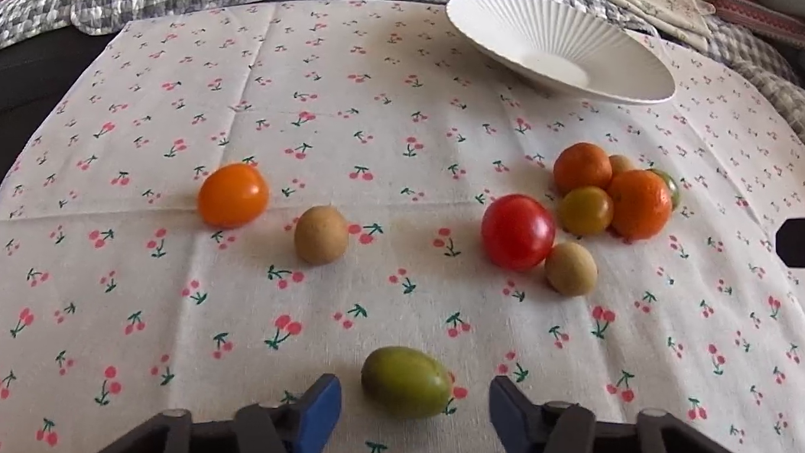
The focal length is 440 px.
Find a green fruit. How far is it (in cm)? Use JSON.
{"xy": [403, 380], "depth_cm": 15.6}
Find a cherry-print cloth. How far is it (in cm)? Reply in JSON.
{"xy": [97, 308], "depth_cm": 17.6}
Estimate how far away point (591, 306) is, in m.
0.21
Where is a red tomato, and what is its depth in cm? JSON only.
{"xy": [518, 231], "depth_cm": 20.1}
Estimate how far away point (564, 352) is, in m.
0.19
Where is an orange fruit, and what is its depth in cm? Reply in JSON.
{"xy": [639, 193], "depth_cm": 22.0}
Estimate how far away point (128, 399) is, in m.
0.15
